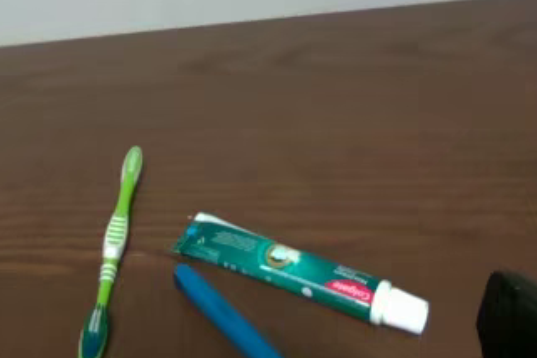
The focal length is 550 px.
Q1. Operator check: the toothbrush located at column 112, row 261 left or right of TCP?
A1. left

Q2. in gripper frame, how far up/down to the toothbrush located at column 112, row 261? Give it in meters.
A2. down: 0.148

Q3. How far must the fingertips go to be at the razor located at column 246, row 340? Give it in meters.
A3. 0.177

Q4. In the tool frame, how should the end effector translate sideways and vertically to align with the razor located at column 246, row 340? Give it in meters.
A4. right: 0.019, down: 0.137

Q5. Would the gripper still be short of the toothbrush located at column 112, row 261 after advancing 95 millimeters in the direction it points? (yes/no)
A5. Yes

